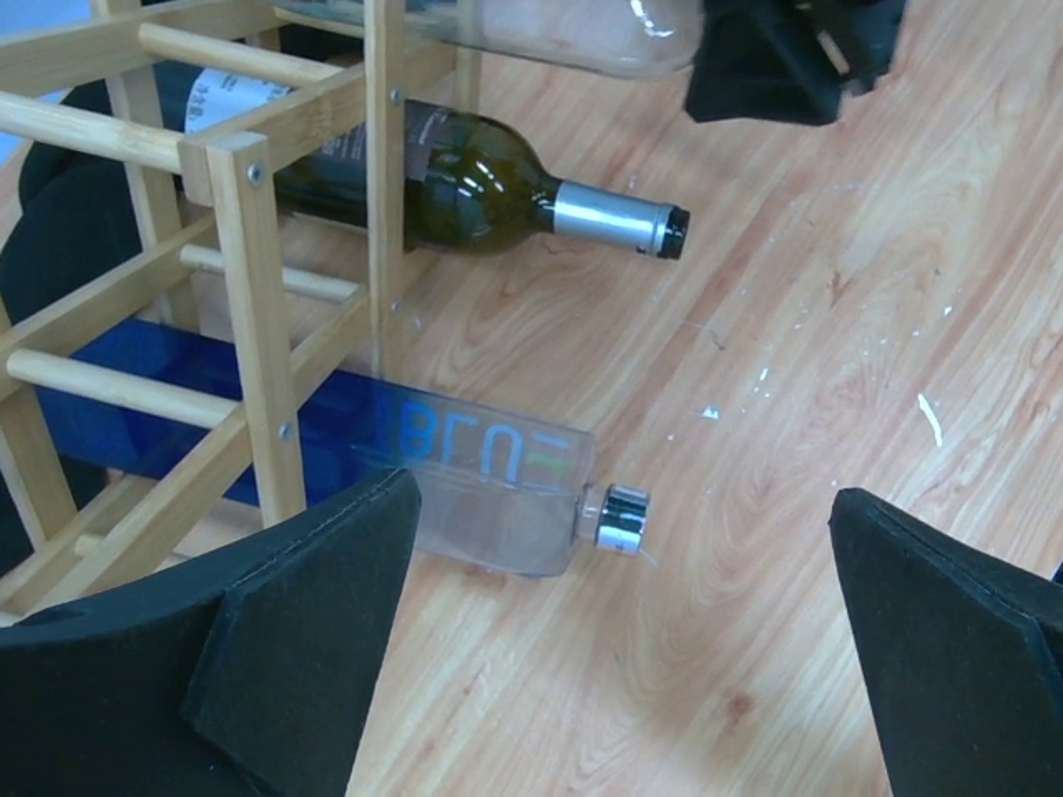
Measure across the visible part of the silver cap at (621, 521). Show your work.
Physical span ≈ 3.1 cm
Edges: (615, 550), (630, 487)
Apparent span = √((630 - 615)² + (550 - 487)²) = 65 px
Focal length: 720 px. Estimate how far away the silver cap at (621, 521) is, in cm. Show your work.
Distance = focal length × physical span / apparent span = 720 × 3.1 / 65 = 34.3 cm
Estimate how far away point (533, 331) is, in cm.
45.2
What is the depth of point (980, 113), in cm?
47.7
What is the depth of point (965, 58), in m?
0.484
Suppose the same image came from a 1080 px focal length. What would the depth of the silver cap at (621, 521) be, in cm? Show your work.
Distance = focal length × physical span / apparent span = 1080 × 3.1 / 65 = 51.5 cm
